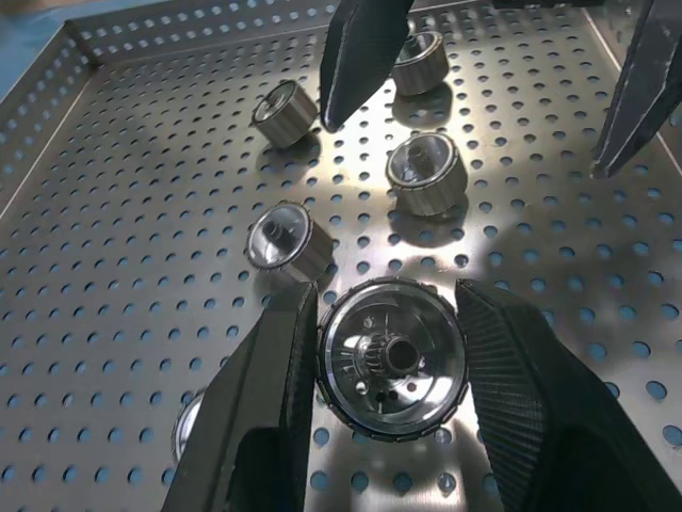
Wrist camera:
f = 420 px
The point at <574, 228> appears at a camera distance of 19 cm.
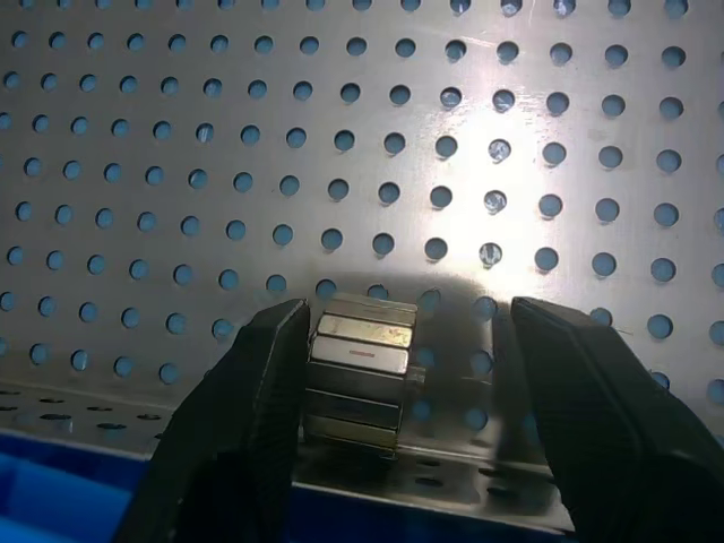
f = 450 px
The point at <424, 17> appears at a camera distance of 13 cm.
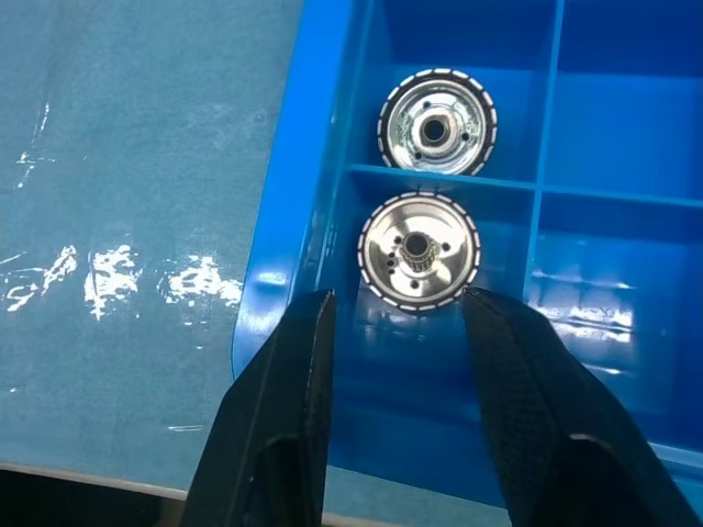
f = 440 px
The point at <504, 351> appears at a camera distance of 8 cm.
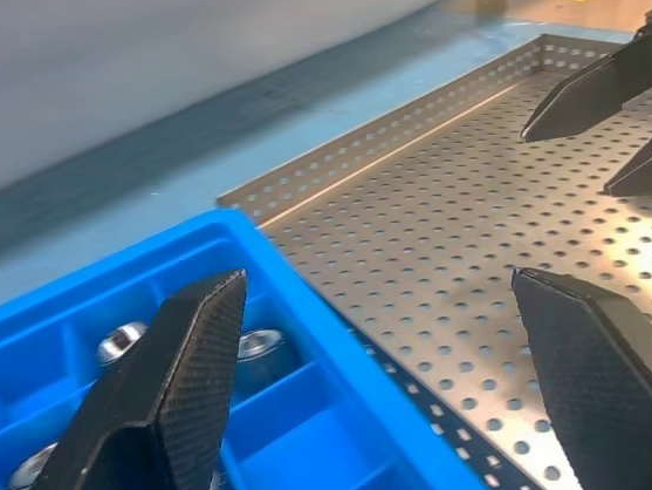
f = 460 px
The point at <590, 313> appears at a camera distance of 7 cm.
